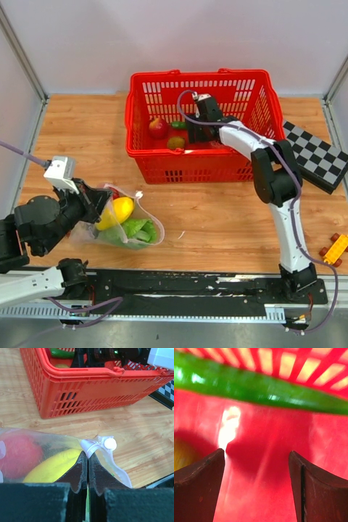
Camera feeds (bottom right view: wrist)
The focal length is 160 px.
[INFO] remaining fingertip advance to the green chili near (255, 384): 1 inch
